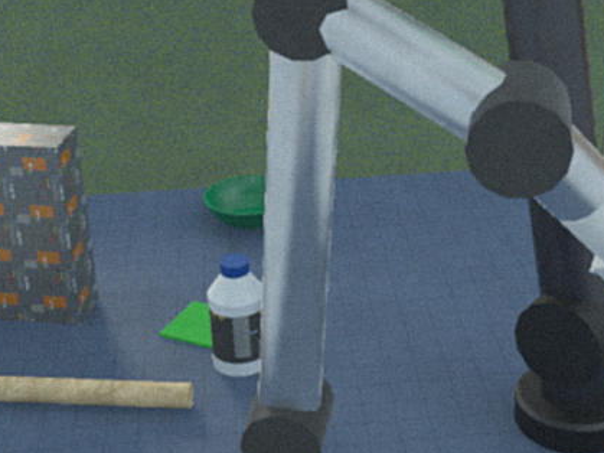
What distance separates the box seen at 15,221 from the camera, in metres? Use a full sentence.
In camera coordinates, the box seen at 15,221 has a depth of 1.32 m.
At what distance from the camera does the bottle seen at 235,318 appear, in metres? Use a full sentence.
In camera coordinates, the bottle seen at 235,318 has a depth of 1.24 m.
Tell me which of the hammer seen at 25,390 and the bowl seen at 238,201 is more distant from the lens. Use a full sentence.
Between the hammer seen at 25,390 and the bowl seen at 238,201, the one lying at greater depth is the bowl.
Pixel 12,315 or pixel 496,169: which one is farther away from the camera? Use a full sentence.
Comparing pixel 12,315 with pixel 496,169, the object at greater depth is pixel 12,315.
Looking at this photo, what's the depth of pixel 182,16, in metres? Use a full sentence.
From the viewpoint of this photo, pixel 182,16 is 1.81 m away.
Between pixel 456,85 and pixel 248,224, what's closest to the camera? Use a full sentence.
Of pixel 456,85 and pixel 248,224, the camera is closer to pixel 456,85.
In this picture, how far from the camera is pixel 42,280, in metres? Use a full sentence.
Pixel 42,280 is at a depth of 1.35 m.
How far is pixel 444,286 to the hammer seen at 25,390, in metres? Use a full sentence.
Going straight from pixel 444,286 to the hammer seen at 25,390 covers 0.49 m.
